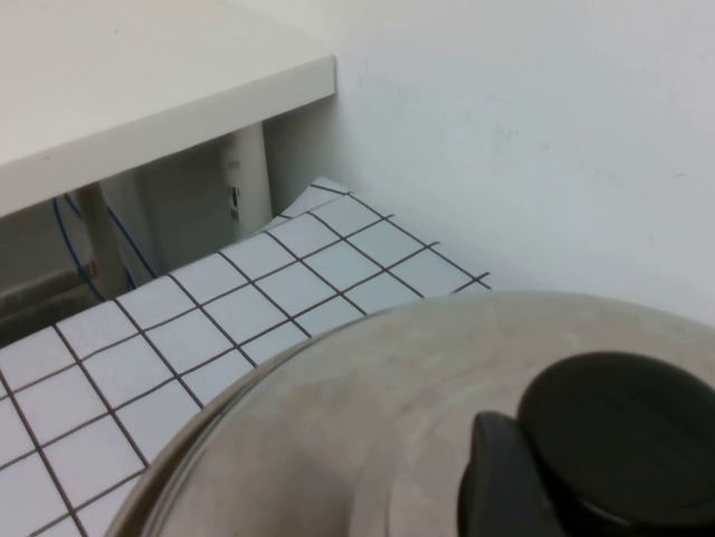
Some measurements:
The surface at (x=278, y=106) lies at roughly fifty-three centimetres from the camera.
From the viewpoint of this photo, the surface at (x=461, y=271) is forty-five centimetres away.
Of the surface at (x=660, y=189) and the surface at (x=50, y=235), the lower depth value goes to the surface at (x=660, y=189).
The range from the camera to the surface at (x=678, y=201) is thirty-six centimetres.
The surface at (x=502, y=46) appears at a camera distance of forty-one centimetres.
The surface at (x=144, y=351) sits forty centimetres from the camera.
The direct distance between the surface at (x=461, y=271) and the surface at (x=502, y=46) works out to fourteen centimetres.
